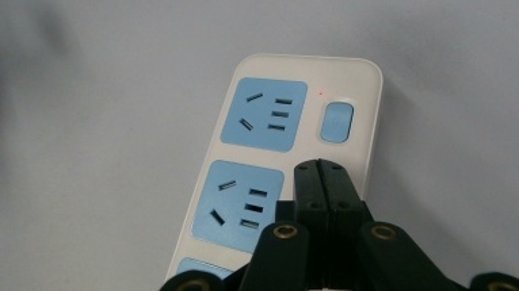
**Question:** Quick check: width of the switch at x=336, y=122 (cm)?
**Answer:** 1.1 centimetres

**Question:** Need depth of the switch at x=336, y=122 from the camera. (in cm)
**Answer:** 12.0 centimetres

